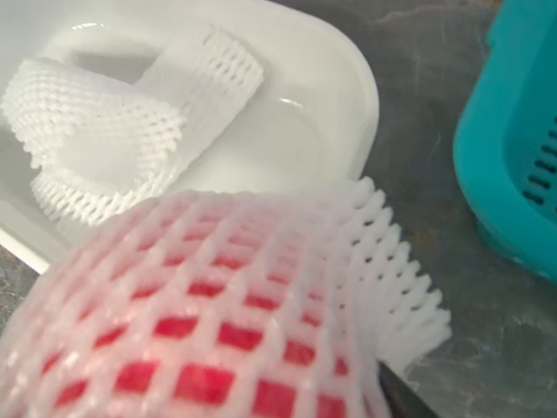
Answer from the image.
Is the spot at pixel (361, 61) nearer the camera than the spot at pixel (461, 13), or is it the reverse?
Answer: the spot at pixel (361, 61)
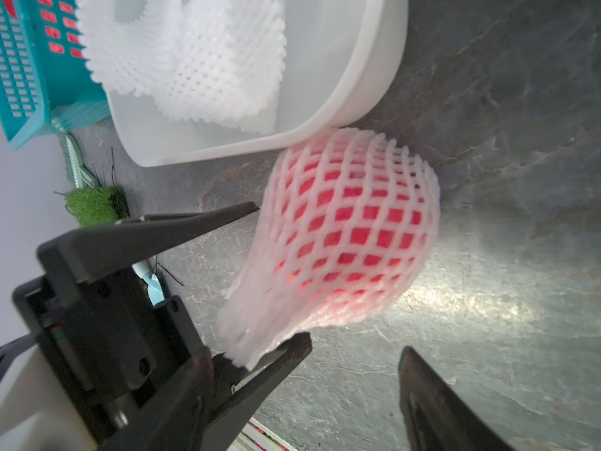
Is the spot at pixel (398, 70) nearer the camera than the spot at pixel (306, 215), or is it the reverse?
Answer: the spot at pixel (306, 215)
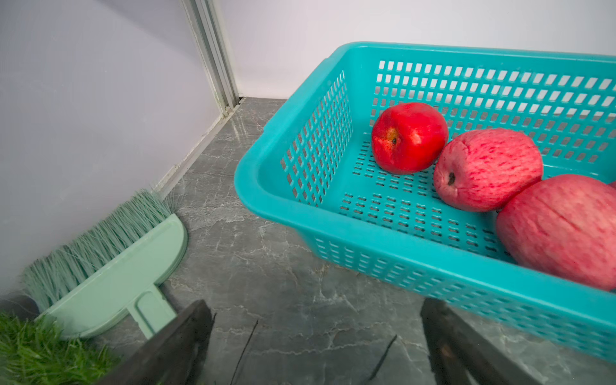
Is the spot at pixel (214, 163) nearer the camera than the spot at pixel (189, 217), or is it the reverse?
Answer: the spot at pixel (189, 217)
